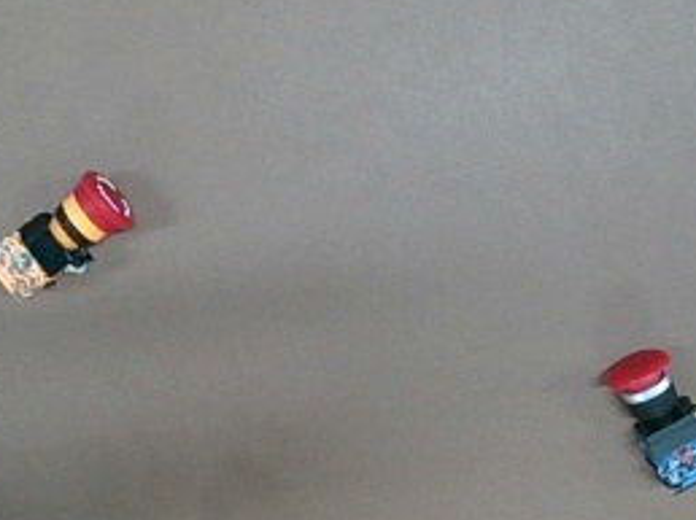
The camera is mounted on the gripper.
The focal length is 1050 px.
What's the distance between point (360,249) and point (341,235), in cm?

1.3cm

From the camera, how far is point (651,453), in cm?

58.4cm

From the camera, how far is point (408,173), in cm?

59.8cm

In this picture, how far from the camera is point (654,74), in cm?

58.9cm

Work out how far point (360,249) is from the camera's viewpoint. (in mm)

603mm

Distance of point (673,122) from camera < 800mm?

Yes

